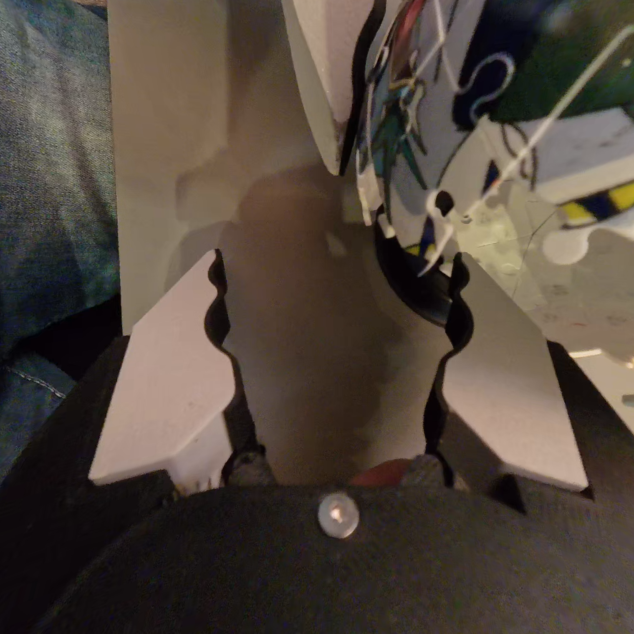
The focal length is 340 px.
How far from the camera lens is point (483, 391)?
73 mm

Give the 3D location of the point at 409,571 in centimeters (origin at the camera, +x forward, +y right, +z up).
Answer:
(4.7, 1.3, -3.3)

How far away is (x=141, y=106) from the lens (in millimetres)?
157

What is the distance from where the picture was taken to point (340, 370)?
150mm

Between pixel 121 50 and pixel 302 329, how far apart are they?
0.537 feet

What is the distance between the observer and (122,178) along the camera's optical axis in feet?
0.507

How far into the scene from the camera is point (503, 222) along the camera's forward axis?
0.051m

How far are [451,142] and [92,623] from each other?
0.263ft

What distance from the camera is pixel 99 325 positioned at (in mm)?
298

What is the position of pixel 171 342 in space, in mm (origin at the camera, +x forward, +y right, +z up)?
(88, -36, -6)

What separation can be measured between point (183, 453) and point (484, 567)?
0.166 ft

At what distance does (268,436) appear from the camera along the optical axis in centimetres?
14.8

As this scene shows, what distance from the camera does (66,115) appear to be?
0.192m

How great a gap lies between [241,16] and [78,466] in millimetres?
205

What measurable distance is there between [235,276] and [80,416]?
8.9 centimetres

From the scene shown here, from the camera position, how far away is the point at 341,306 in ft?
0.498

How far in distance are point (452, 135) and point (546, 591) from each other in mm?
64

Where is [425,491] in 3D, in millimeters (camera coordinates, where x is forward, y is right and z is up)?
(54, 17, -27)
